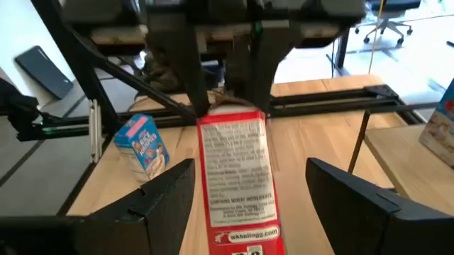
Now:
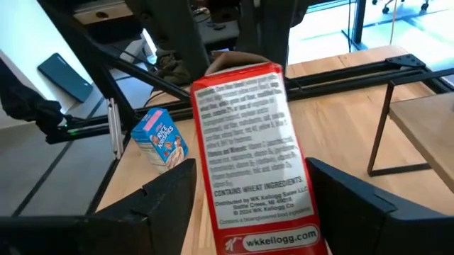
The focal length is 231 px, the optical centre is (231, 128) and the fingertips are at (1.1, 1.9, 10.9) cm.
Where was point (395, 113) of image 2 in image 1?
[370, 140]
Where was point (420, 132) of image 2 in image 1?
[390, 160]
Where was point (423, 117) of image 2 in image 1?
[394, 146]
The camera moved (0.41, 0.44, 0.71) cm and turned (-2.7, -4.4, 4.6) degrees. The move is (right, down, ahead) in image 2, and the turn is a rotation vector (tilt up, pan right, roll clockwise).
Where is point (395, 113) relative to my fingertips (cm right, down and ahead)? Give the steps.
Same point in image 1: (370, 140)
Lens distortion: small
Without the rotation = (370, 140) rotated by (2.7, 4.4, -4.6) degrees = (395, 117)
Disparity in y = 117 − 113 = 4 px, too small to triangulate
Depth by eye ≈ 27.6 cm
Right of the camera ≈ 19.8 cm
Down from the camera ≈ -1.8 cm
From the fingertips = (right, down, depth) − fingertips = (19.8, -1.8, 27.6) − (1.1, 1.9, 10.9) = (18.7, -3.7, 16.7) cm
Between the fingers? no
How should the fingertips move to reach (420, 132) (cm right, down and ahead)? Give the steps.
Same point in image 1: (390, 160)
Lens distortion: small
Without the rotation = (390, 160) rotated by (2.7, 4.4, -4.6) degrees = (419, 136)
Disparity in y = 136 − 132 = 4 px, too small to triangulate
Depth by eye ≈ 24.8 cm
Right of the camera ≈ 20.5 cm
Down from the camera ≈ 0.4 cm
From the fingertips = (right, down, depth) − fingertips = (20.5, 0.4, 24.8) − (1.1, 1.9, 10.9) = (19.4, -1.5, 13.9) cm
Between the fingers? no
